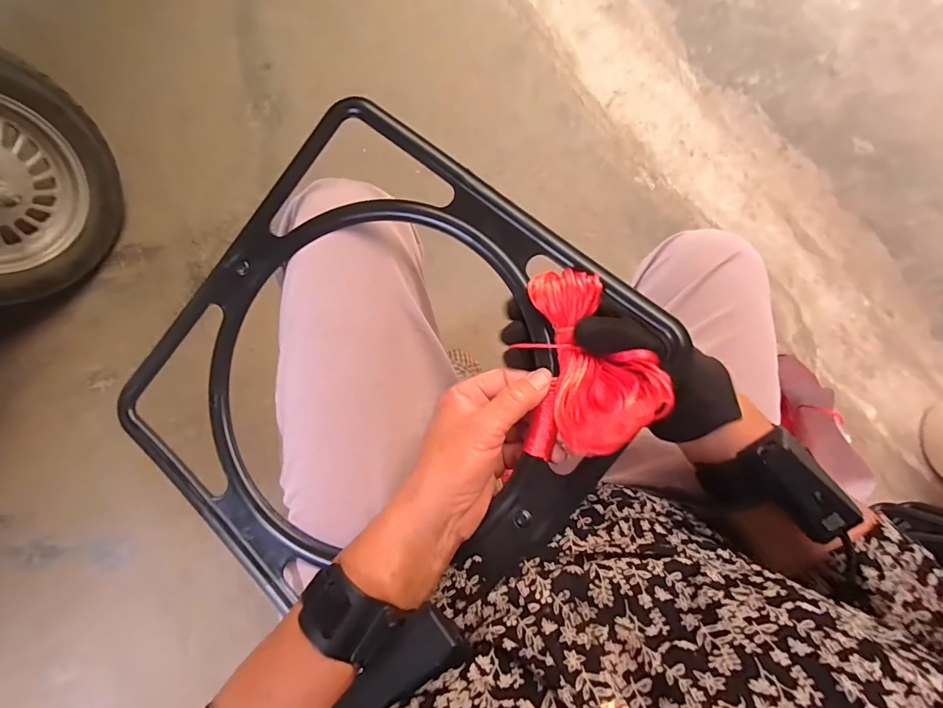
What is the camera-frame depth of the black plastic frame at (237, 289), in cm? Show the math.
Edges: (541, 223), (264, 593)
Actual size across the line of sight ≈ 33.4 cm
Apparent size = √((541 - 264)² + (593 - 223)²) = 462 px
Focal length ≈ 440 px
Distance from the camera = focal length · actual size / apparent size = 440 · 33.4 / 462 = 31.8 cm
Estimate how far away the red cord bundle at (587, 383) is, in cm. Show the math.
Edges: (582, 271), (582, 458)
Actual size across the line of sight ≈ 11.9 cm
Apparent size = 458 - 271 = 187 px
Distance from the camera = focal length · actual size / apparent size = 440 · 11.9 / 187 = 28.0 cm
